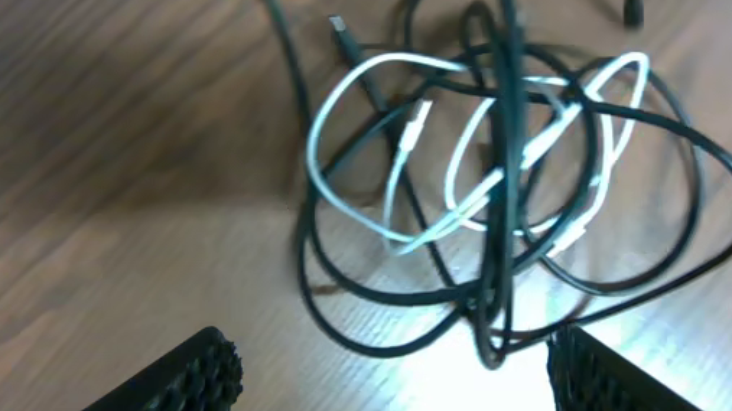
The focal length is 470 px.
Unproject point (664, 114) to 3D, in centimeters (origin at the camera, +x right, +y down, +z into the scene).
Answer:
(17.3, -5.3, 25.9)

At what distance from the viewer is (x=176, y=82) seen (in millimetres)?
234

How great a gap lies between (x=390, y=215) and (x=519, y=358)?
0.104 m

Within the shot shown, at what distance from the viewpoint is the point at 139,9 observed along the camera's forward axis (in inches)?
9.16

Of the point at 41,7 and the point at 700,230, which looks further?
the point at 700,230

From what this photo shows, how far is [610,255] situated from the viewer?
0.837ft

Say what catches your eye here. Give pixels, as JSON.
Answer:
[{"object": "white cable", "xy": [404, 146]}]

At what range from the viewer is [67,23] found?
23.0 cm

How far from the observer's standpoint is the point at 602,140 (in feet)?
0.831

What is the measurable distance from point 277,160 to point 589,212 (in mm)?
167

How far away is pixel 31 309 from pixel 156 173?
8.5 centimetres

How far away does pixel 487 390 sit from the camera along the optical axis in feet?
0.816

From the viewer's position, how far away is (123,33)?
232mm

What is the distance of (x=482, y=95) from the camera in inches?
9.31

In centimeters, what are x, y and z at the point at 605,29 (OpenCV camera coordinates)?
(13.7, -10.0, 25.5)

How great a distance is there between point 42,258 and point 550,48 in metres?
0.280
